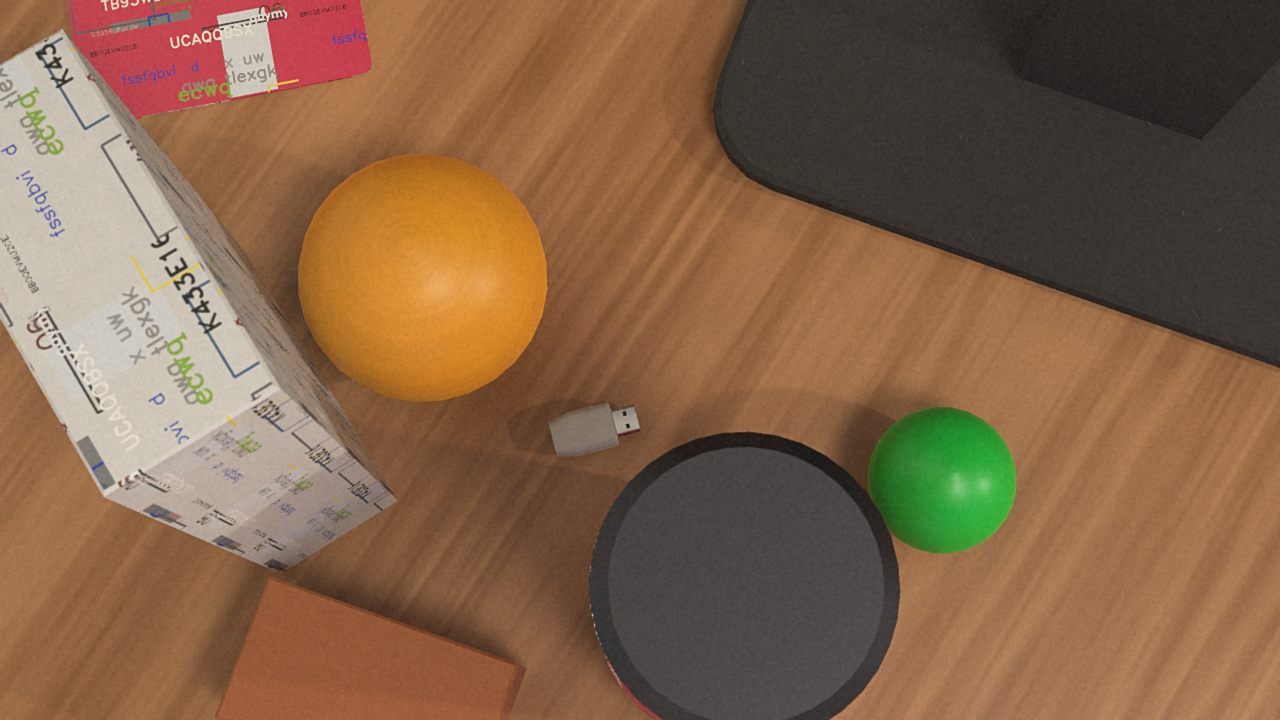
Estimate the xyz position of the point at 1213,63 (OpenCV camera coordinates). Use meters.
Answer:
(0.150, -0.078, 0.457)

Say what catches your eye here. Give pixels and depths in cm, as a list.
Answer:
- box (161, 330): 33.0 cm

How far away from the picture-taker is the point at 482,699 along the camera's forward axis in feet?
1.46

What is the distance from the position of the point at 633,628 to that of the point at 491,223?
0.13 metres

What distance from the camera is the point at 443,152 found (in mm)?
513

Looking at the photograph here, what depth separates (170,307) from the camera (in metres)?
0.33

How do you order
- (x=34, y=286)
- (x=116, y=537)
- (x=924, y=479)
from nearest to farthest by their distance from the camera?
(x=34, y=286) → (x=924, y=479) → (x=116, y=537)

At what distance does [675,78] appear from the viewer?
0.52 m

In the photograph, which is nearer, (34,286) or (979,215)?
(34,286)

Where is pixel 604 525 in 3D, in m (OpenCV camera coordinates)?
(-0.008, 0.035, 0.372)

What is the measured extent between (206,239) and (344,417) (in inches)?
4.47

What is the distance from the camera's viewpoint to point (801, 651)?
363 mm

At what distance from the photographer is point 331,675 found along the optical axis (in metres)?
0.45

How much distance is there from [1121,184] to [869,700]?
0.16 m

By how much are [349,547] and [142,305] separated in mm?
171

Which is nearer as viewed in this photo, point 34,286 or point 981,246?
point 34,286

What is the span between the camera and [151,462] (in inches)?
12.78

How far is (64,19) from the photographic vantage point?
52.1cm
